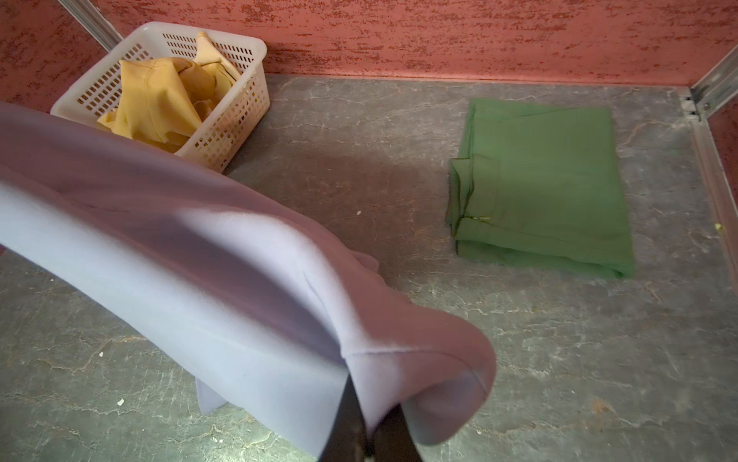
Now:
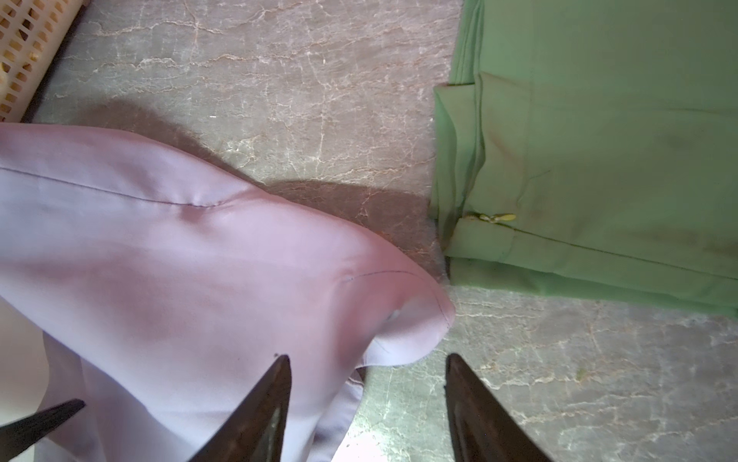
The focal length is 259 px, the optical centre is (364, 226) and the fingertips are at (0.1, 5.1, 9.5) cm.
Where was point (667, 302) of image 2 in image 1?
[575, 266]
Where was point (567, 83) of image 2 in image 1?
[517, 160]
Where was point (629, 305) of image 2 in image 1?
[560, 272]
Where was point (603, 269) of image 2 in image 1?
[536, 244]
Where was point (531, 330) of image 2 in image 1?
[505, 283]
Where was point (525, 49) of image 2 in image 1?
[495, 144]
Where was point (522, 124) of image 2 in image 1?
[494, 177]
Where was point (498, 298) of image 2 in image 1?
[485, 266]
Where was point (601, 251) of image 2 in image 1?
[534, 235]
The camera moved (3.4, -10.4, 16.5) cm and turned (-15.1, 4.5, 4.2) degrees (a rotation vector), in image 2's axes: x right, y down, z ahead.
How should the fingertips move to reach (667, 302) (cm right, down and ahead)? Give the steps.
Same point in image 1: (575, 266)
Lens distortion: small
Without the rotation = (575, 266) rotated by (15.1, -4.5, -4.2) degrees = (543, 183)
Parallax in x = 543 − 667 = -124 px
Pixels from centre = 543 − 364 = 179 px
Depth = (focal length × move right − pixels from centre × move ahead) ÷ parallax = (259 × 3.4 − 179 × 16.5) ÷ (-124) = (880.6 − 2953.5) ÷ (-124) = -2072.9 ÷ (-124) = 16.7 cm
Right of the camera ≈ 19.6 cm
Down from the camera ≈ 4.6 cm
From the fingertips = (right, down, depth) − fingertips = (19.6, 4.6, 16.7) − (0.1, 5.1, 9.5) = (19.5, -0.5, 7.2) cm
Would closing now pinch that exact spot? no
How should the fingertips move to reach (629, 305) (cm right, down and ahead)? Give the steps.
Same point in image 1: (560, 272)
Lens distortion: small
Without the rotation = (560, 272) rotated by (15.1, -4.5, -4.2) degrees = (529, 190)
Parallax in y = 190 − 305 = -115 px
Pixels from centre = 190 − 226 = -36 px
Depth = (focal length × move down − pixels from centre × move ahead) ÷ parallax = (259 × (-10.4) − (-36) × 16.5) ÷ (-115) = (-2693.6 − (-594)) ÷ (-115) = -2099.6 ÷ (-115) = 18.3 cm
Right of the camera ≈ 18.8 cm
Down from the camera ≈ 5.3 cm
From the fingertips = (right, down, depth) − fingertips = (18.8, 5.3, 18.3) − (0.1, 5.1, 9.5) = (18.7, 0.2, 8.8) cm
Would closing now pinch that exact spot? no
